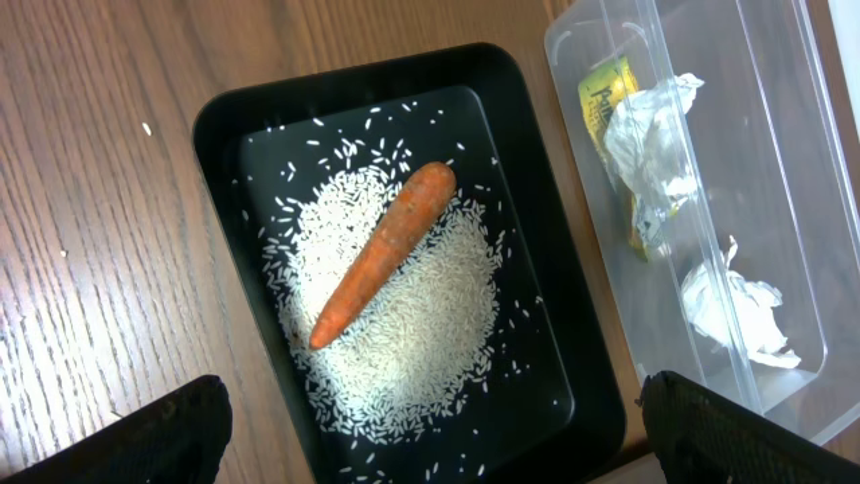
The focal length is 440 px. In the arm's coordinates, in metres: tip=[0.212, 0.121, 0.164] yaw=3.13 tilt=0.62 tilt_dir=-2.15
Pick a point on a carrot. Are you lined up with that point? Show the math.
Carrot: at (425, 195)
Spot straight below the gripper: (328, 318)
Offset right in the picture ≈ 0.051 m
Offset up in the picture ≈ 0.071 m
Picture right, in the arm's axes = (cos(yaw), sin(yaw)) = (cos(3.13), sin(3.13)) = (-1.000, 0.012)
Picture up, in the arm's axes = (-sin(yaw), cos(yaw)) = (-0.012, -1.000)
Move = offset right * picture right + offset up * picture up = 0.051 * (-1.000, 0.012) + 0.071 * (-0.012, -1.000) = (-0.052, -0.070) m
New position = tip + move = (0.212, 0.121) + (-0.052, -0.070) = (0.160, 0.051) m
Distance to move = sqrt((-0.052)^2 + (-0.070)^2) = 0.087 m
Lined up (within 0.02 m)? 0.087 >= 0.02, so no
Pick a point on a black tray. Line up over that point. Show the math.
Black tray: at (547, 416)
Spot straight below the gripper: (328, 318)
Offset right in the picture ≈ 0.154 m
Offset up in the picture ≈ -0.073 m
Picture right, in the arm's axes = (cos(yaw), sin(yaw)) = (cos(3.13), sin(3.13)) = (-1.000, 0.012)
Picture up, in the arm's axes = (-sin(yaw), cos(yaw)) = (-0.012, -1.000)
Move = offset right * picture right + offset up * picture up = 0.154 * (-1.000, 0.012) + (-0.073) * (-0.012, -1.000) = (-0.153, 0.075) m
New position = tip + move = (0.212, 0.121) + (-0.153, 0.075) = (0.059, 0.196) m
Distance to move = sqrt((-0.153)^2 + 0.075^2) = 0.170 m
Already lined up (within 0.02 m)? 0.170 >= 0.02, so no
